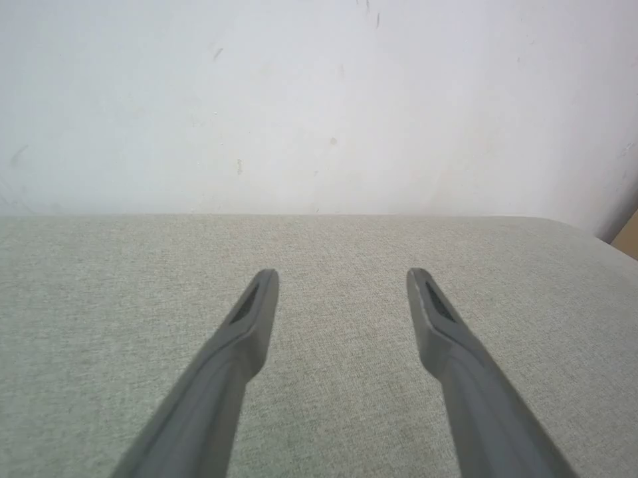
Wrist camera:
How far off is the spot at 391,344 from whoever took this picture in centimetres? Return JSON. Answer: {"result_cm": 20.3}
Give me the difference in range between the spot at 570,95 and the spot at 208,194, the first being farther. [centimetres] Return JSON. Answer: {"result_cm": 9.0}
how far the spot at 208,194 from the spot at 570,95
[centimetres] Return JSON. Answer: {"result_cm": 63.9}
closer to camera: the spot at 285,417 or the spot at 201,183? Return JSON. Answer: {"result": "spot at 285,417"}
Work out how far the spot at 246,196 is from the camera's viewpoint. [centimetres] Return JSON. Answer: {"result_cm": 46.1}
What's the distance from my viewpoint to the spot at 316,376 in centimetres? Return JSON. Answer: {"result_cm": 17.8}
